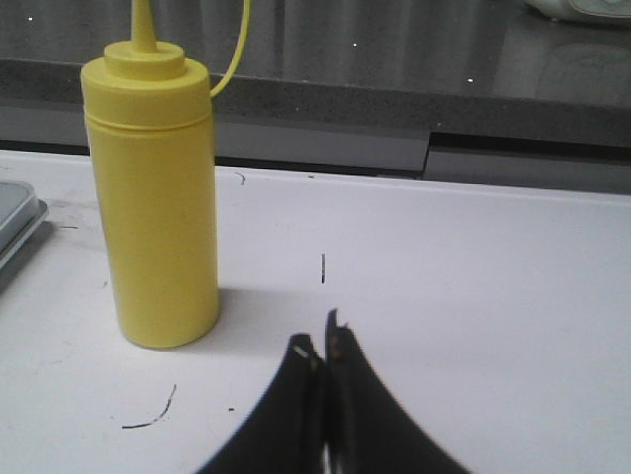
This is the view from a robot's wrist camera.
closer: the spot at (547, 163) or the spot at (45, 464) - The spot at (45, 464)
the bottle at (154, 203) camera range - 267 mm
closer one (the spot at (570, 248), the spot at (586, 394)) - The spot at (586, 394)
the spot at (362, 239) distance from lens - 447 mm
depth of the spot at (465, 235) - 464 mm
